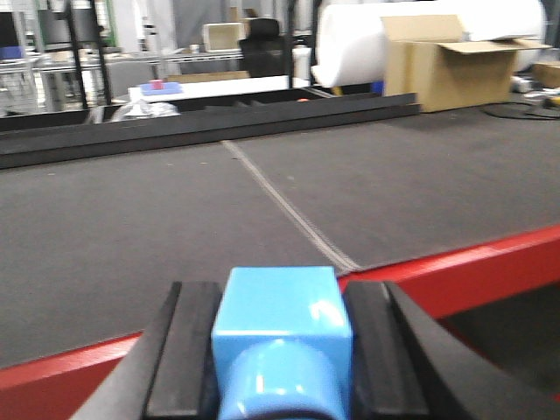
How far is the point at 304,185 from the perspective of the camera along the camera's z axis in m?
0.979

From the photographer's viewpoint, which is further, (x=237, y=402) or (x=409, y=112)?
(x=409, y=112)

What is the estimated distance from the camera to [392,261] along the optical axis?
0.666 metres

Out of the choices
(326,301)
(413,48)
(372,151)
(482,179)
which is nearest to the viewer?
(326,301)

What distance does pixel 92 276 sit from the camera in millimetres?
675

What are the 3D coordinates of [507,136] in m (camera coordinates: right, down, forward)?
(0.637, -0.167, 1.222)

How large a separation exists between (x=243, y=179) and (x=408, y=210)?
394 millimetres

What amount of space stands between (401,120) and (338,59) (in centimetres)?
49.0

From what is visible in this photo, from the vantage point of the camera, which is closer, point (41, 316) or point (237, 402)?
point (237, 402)

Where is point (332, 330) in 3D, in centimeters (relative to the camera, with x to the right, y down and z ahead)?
(1.1, 2.7, 8.7)

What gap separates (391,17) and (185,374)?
179.9 centimetres

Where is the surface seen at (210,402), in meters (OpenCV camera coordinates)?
(-0.012, 0.037, 0.078)

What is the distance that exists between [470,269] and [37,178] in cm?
102.3

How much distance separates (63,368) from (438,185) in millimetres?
763

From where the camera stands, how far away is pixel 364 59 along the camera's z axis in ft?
5.916

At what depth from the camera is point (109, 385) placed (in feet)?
0.252

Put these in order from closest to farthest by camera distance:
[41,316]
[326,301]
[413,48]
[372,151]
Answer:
1. [326,301]
2. [41,316]
3. [372,151]
4. [413,48]

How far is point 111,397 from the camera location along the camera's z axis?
0.243 feet

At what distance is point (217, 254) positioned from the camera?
2.354 ft

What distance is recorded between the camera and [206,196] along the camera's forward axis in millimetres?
949

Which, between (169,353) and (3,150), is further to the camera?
(3,150)

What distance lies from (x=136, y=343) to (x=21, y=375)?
0.505 m

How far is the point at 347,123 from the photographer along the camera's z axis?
149.3 centimetres
